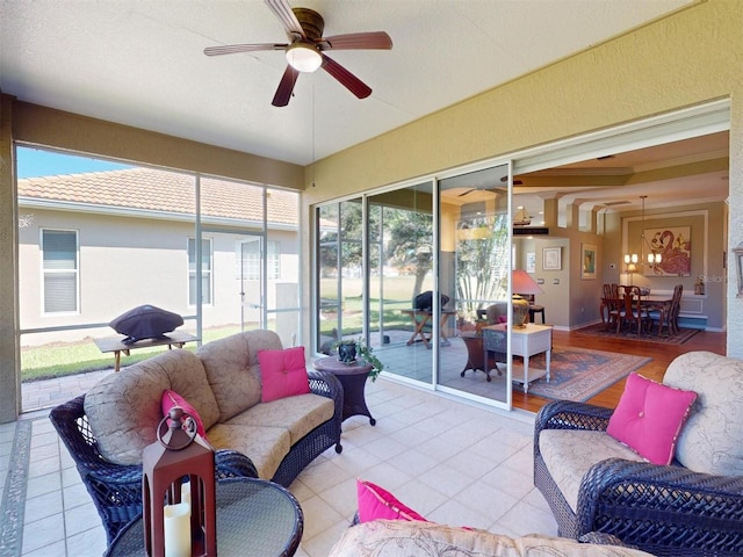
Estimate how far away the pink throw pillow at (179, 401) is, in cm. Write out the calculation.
Edges: (165, 390), (204, 438)
True size: about 33.1 cm
Size in the image = sqrt((204 - 165)^2 + (438 - 390)^2) = 62 px
Focal length: about 350 px
Depth = focal length * true size / size in the image = 350 * 33.1 / 62 = 186.9 cm
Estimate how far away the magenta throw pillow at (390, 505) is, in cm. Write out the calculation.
Edges: (357, 519), (425, 518)
True size: about 16.2 cm
Size in the image = sqrt((425 - 357)^2 + (519 - 518)^2) = 68 px
Depth = focal length * true size / size in the image = 350 * 16.2 / 68 = 83.4 cm
